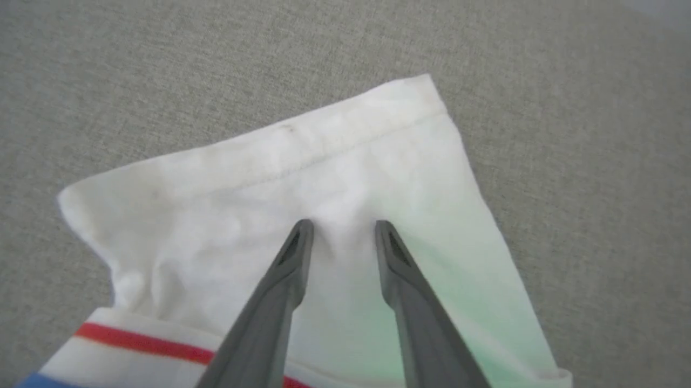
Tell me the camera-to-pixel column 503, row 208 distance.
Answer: 10.7 centimetres
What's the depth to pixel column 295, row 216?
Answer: 10.3 centimetres
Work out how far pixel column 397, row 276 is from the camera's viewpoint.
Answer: 7.9 centimetres
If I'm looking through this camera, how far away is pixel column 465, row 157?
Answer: 10.9 centimetres
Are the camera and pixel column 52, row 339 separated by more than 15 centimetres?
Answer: no
